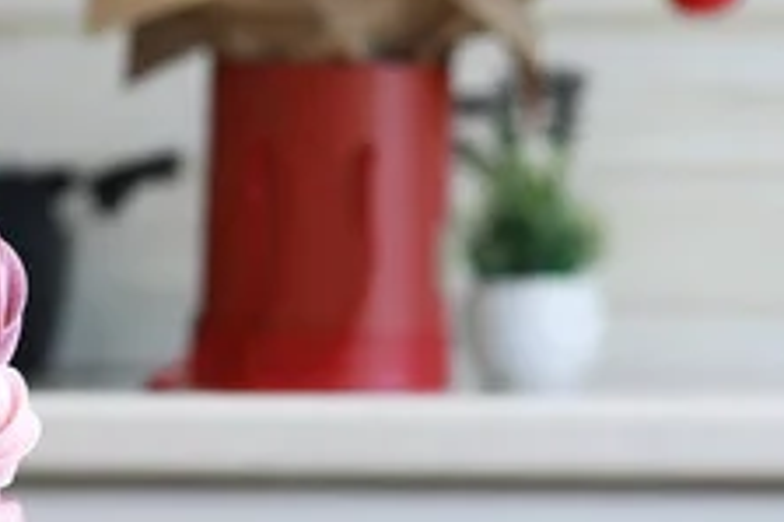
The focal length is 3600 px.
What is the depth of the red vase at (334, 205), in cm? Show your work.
Edge pixels: (318, 61), (318, 389)
Physical size ≈ 20.3 cm
Size in pixels = 389 - 61 = 328 px
Distance from the camera = focal length * physical size / size in pixels = 3600 * 20.3 / 328 = 222.8 cm
